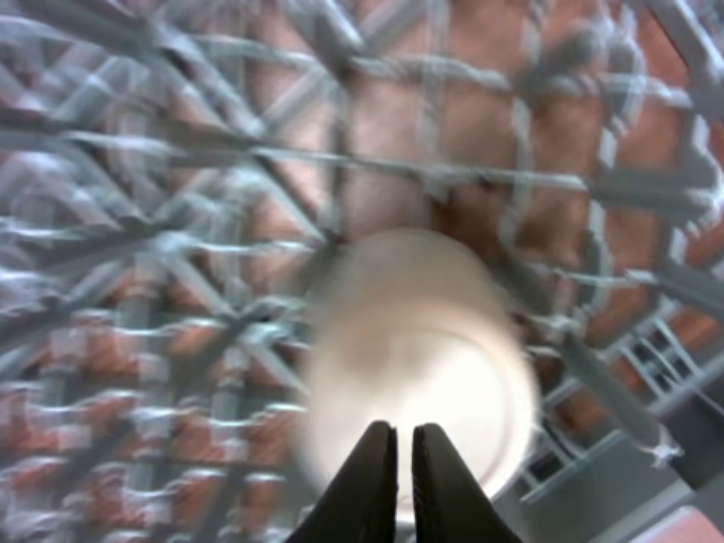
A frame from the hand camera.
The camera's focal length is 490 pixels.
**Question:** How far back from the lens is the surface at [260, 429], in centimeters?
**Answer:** 23.5

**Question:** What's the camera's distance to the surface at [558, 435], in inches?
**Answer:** 8.8

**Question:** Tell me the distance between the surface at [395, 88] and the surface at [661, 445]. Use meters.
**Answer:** 0.156

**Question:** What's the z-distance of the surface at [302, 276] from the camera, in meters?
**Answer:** 0.212

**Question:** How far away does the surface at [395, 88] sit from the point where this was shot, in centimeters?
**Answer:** 19.6

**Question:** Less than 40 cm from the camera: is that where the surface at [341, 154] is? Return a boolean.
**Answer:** True

